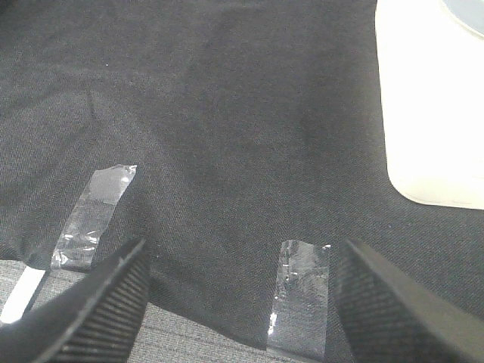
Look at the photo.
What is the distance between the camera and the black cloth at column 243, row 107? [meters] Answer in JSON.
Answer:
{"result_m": 0.437}
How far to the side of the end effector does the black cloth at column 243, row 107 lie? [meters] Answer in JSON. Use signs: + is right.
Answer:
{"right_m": 0.008}
